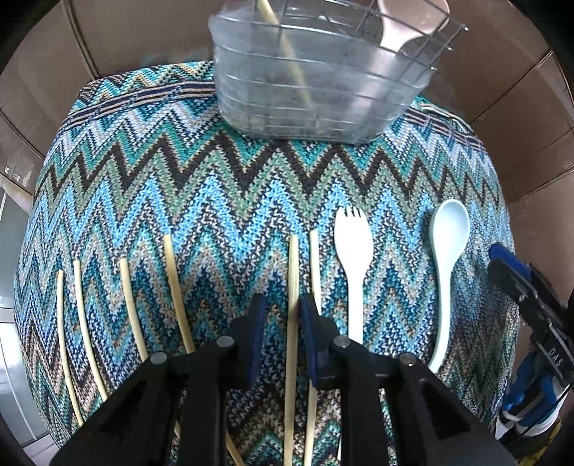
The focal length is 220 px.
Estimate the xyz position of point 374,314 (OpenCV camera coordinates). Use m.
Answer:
(0.058, 0.047, 0.129)

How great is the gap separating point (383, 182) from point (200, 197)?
0.132m

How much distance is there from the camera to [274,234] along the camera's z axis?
13.0cm

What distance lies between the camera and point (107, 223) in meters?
0.114

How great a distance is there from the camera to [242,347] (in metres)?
0.076

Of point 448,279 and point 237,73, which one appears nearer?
point 237,73

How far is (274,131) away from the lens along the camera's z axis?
0.136 meters

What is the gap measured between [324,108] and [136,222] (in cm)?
13.9

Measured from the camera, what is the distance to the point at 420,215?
0.152m

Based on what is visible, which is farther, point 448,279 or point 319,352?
point 448,279

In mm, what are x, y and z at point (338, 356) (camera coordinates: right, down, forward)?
(19, 41, 69)

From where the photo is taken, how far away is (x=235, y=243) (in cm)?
12.6

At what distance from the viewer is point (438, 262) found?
5.46 inches

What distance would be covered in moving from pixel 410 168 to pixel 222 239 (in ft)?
0.532

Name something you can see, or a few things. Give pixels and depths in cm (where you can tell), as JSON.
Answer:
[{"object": "clear ribbed holder", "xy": [312, 89]}, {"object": "pale blue spoon", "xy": [447, 251], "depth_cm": 14.1}, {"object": "pinkish spoon", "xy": [398, 32]}, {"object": "zigzag-knit cloth", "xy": [215, 200], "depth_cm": 12.9}, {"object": "white plastic fork", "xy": [353, 251], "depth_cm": 13.5}]

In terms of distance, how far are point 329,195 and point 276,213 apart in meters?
0.038

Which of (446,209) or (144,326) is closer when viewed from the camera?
(144,326)

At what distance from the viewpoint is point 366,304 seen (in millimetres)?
130
